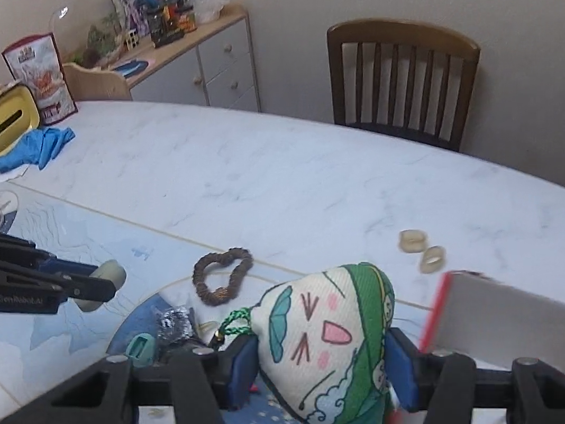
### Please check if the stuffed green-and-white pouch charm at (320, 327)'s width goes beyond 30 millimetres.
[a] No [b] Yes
b

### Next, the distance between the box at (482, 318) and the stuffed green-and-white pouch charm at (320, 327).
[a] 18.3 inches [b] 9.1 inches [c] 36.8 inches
b

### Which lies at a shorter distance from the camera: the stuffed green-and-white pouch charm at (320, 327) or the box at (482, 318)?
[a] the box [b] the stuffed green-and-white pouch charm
b

